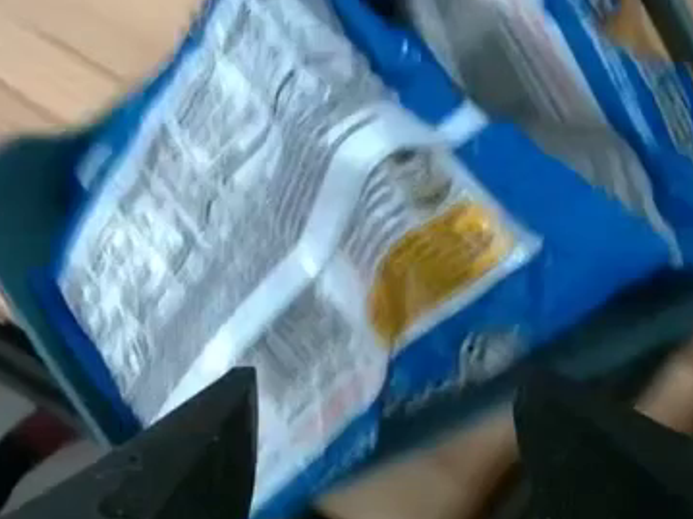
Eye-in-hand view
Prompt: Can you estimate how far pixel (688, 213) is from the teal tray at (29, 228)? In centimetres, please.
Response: 18 cm

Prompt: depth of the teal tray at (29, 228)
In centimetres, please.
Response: 19 cm

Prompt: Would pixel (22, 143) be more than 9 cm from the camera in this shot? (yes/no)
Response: Yes

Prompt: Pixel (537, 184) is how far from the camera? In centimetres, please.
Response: 13 cm

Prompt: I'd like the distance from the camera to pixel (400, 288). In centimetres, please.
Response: 14 cm

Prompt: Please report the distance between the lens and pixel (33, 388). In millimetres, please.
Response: 275 mm

